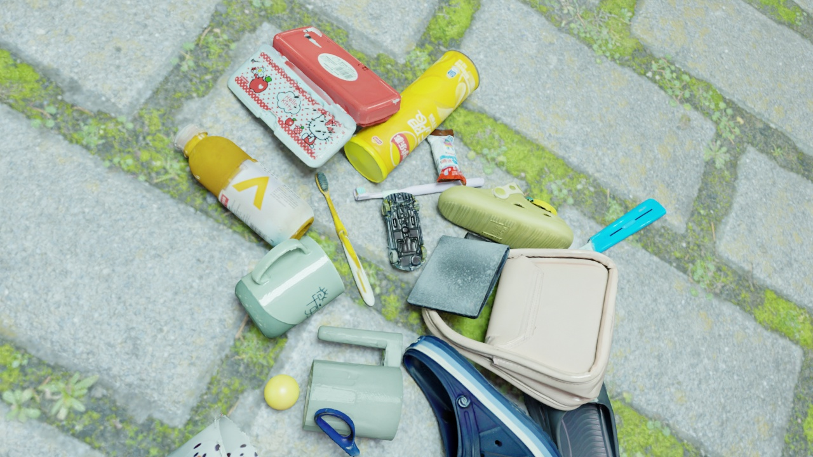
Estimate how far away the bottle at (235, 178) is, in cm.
71.4
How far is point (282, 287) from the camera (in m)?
0.634
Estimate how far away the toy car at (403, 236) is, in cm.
76.8
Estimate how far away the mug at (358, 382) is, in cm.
67.9
